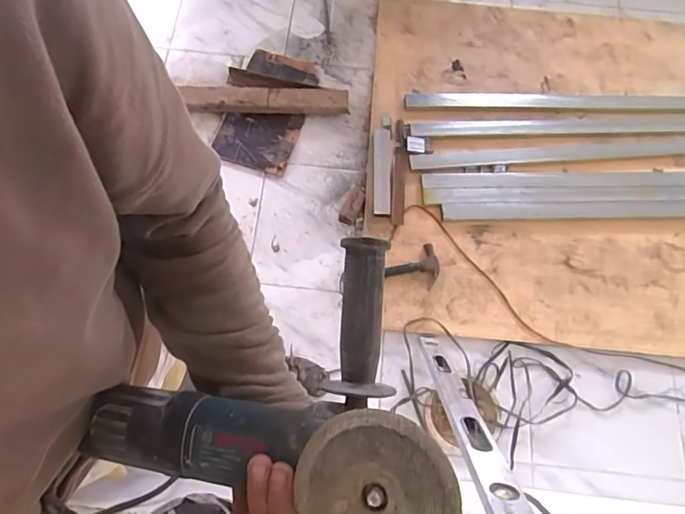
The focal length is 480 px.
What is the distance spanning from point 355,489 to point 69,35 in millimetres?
274

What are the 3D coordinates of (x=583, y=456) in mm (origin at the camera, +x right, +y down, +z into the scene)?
(591, 490, 1215)

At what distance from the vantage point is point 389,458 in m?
0.283

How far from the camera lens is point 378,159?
1436 mm

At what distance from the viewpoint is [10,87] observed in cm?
16.2

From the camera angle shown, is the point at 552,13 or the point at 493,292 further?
the point at 552,13

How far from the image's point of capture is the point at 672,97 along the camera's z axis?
164.9 cm

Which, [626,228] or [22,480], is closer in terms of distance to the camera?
[22,480]

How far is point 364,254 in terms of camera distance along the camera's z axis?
340mm

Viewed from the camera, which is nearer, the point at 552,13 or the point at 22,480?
the point at 22,480

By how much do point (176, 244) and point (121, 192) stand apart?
0.326 feet

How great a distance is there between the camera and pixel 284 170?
1416mm

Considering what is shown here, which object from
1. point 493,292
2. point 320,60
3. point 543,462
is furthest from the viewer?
point 320,60

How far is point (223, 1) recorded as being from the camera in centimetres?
164.9

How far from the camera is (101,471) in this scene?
503 mm

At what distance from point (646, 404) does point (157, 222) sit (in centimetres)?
136.6

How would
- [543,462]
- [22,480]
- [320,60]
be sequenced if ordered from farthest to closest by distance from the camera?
[320,60]
[543,462]
[22,480]

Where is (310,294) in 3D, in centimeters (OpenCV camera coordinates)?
(-8.9, 10.1, 129.9)

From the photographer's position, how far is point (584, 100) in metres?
1.555

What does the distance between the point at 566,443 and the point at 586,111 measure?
39.80 inches

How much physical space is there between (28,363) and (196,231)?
14.8cm

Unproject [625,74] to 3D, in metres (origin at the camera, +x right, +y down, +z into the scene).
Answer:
(0.962, -0.625, 1.657)

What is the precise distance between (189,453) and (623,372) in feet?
4.159
